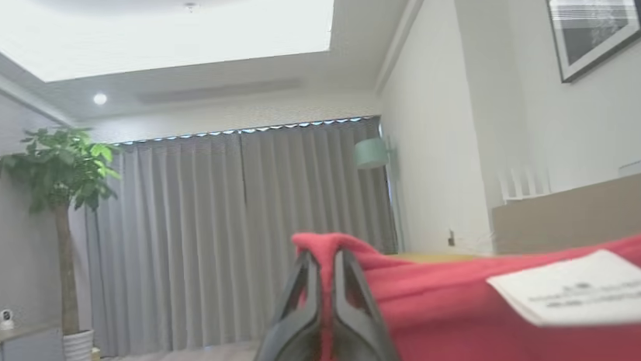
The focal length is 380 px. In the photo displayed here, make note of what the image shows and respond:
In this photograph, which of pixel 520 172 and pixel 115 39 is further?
pixel 115 39

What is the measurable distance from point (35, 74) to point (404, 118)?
2.875 meters

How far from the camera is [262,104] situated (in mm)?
3921

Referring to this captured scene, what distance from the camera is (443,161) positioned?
2.377 metres

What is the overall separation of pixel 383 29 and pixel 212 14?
4.056 ft

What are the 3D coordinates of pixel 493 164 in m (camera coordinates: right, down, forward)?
(0.851, -0.074, 1.878)

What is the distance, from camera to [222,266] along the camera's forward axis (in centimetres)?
357.3

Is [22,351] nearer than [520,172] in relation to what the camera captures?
No

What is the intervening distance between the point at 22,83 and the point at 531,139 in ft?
11.825

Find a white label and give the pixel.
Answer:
(594, 289)

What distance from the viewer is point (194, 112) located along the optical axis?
3.870 meters

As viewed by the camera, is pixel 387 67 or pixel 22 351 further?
pixel 387 67

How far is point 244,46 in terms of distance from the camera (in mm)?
3110

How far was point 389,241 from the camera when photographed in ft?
12.157

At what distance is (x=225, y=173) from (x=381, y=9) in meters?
2.026

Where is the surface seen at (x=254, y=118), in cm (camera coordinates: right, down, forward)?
(-65.0, -60.6, 388.6)

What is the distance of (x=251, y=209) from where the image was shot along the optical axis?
3.715 m

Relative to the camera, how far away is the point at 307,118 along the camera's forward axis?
391.6cm
